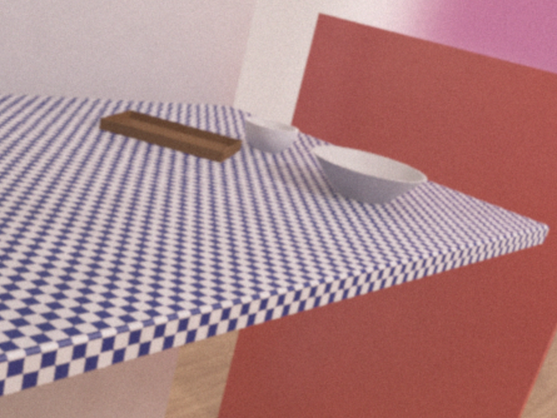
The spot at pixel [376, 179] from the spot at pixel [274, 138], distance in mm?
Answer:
around 245 mm
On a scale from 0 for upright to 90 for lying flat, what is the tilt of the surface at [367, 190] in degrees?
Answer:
around 44 degrees
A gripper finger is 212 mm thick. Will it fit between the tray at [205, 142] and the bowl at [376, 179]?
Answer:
no
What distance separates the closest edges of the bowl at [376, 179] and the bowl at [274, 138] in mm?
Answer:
around 93 mm
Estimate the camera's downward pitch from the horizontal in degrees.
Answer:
around 15 degrees
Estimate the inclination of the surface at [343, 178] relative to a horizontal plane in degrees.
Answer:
around 47 degrees
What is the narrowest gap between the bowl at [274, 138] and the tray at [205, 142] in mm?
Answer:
around 26 mm
